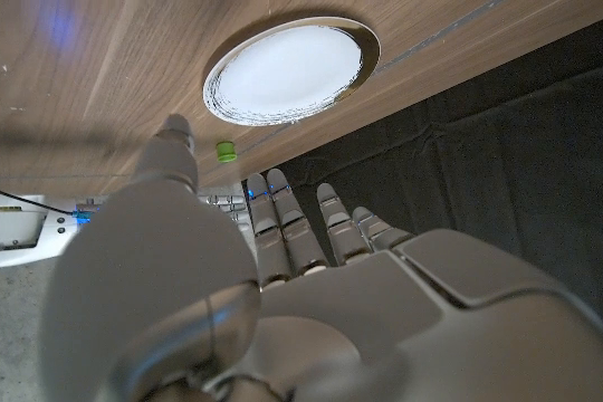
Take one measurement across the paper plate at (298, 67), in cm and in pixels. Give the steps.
Actual size ≈ 24.7 cm
Opposite edges: (206, 104), (376, 39)
Size in pixels = √((376 − 206)² + (104 − 39)²) = 182 px
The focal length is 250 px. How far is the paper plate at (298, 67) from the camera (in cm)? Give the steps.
Distance = focal length × actual size / size in pixels = 250 × 24.7 / 182 = 33.9 cm
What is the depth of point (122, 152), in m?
0.517
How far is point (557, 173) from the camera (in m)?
0.462
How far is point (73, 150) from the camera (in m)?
0.458
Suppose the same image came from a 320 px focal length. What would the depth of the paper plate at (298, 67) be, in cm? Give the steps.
Distance = focal length × actual size / size in pixels = 320 × 24.7 / 182 = 43.4 cm
